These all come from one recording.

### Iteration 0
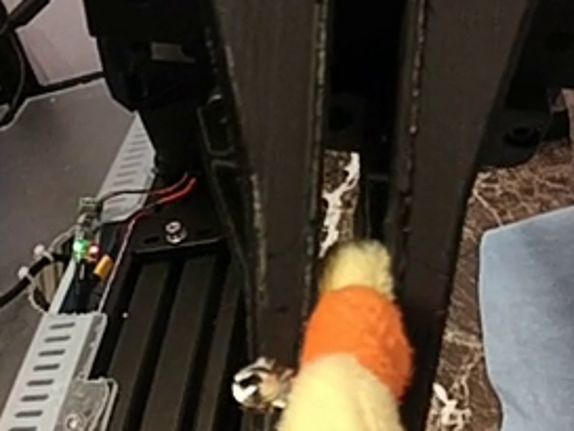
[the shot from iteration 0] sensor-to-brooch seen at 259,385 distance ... 3 inches

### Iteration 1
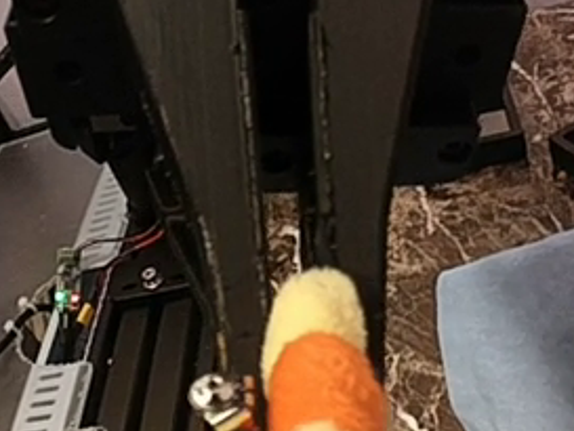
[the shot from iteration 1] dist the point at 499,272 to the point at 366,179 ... 7 inches
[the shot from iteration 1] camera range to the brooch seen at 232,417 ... 3 inches

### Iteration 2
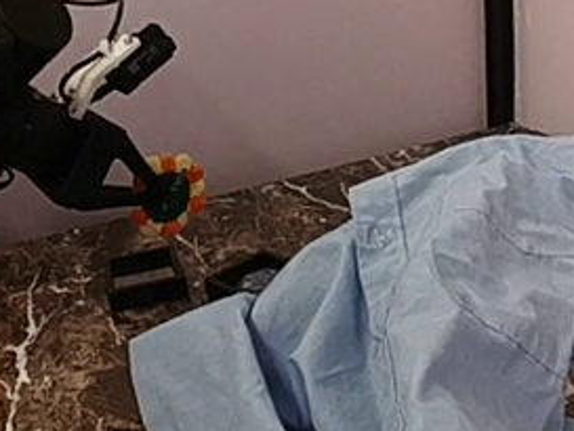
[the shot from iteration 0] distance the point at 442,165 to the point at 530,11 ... 1 inch
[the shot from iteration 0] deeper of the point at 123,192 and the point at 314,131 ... The point at 123,192
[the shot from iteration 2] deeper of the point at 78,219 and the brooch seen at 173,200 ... The point at 78,219
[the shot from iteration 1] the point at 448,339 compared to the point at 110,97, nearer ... The point at 110,97
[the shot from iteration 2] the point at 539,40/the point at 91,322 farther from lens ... The point at 539,40
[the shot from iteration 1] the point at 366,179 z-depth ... 4 inches
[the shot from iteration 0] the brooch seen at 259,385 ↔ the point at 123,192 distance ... 18 inches
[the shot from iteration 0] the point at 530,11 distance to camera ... 4 inches
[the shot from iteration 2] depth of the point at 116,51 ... 19 inches
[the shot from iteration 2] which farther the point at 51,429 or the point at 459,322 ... The point at 51,429
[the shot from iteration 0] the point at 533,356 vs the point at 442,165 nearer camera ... The point at 442,165
